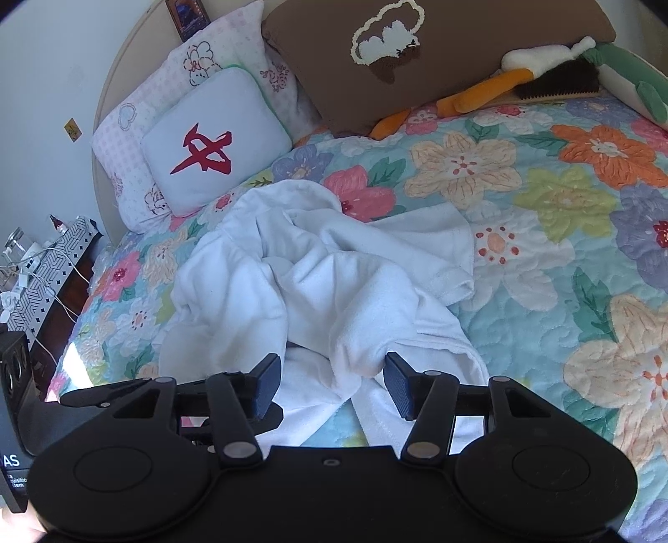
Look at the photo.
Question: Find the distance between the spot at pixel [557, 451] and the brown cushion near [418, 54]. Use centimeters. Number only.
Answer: 54.3

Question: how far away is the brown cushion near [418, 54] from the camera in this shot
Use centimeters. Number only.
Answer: 38.3

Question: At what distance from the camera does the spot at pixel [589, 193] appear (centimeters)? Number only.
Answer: 24.9

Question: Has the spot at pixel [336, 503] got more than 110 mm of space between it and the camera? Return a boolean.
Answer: false

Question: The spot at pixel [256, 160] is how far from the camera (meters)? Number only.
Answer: 0.577

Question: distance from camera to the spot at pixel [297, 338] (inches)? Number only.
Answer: 9.4

